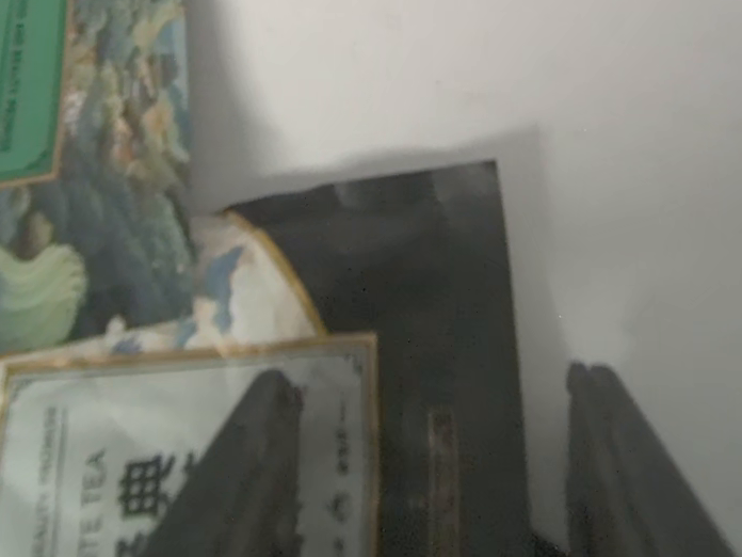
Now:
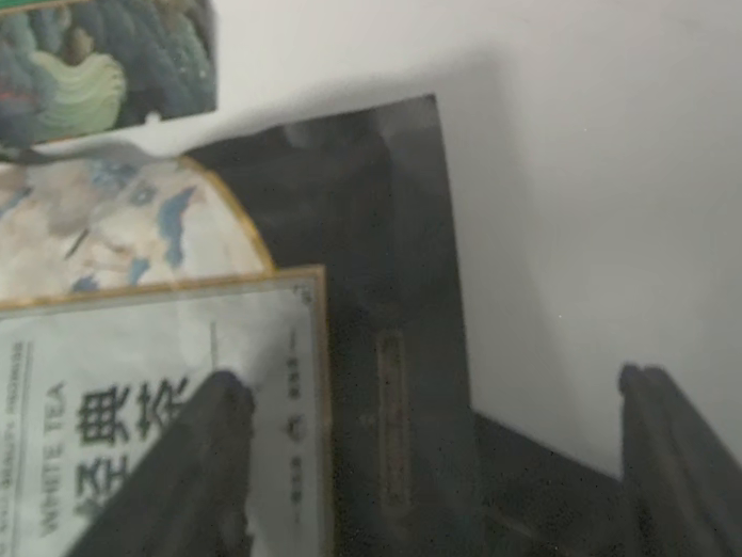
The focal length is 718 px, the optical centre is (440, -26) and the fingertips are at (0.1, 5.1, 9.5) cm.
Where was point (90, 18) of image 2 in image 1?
[52, 201]
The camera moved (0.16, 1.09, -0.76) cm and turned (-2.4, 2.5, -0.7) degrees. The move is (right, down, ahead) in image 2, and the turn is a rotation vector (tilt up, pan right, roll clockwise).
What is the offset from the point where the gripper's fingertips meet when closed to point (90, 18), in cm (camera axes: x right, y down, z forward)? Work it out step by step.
In image 1: (52, 201)
Lens distortion: small, but non-square pixels can throw off triangulation
Estimated depth ≈ 12.2 cm
Right of the camera = (x - centre x) * depth / focal length = (90 - 440) * 12.2 / 718 = -5.9 cm
Down from the camera = (y - centre y) * depth / focal length = (18 - (-26)) * 12.2 / 718 = 0.7 cm
From the fingertips = (right, down, depth) - fingertips = (-5.9, 0.7, 12.2) - (0.1, 5.1, 9.5) = (-6.0, -4.4, 2.7) cm
Between the fingers? no
